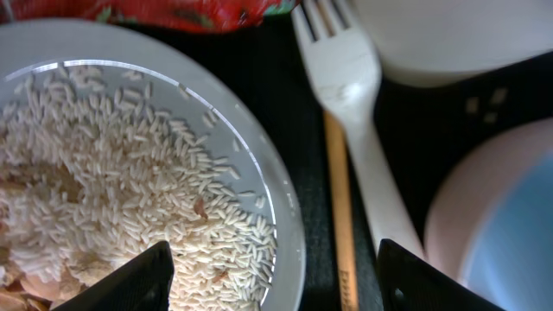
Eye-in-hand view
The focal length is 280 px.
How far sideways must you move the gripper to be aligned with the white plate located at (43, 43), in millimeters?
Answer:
Left: 94 millimeters.
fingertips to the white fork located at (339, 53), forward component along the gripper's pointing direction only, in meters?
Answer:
About 0.042 meters.
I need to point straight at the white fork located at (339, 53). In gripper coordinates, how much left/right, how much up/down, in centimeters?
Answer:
Right: 2.4 centimeters and up: 6.0 centimeters.
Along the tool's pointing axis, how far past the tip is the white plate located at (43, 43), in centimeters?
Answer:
About 5.1 centimeters.
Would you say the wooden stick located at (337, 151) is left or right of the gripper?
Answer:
Right.
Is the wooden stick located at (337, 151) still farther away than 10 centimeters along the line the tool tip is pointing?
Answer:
No.
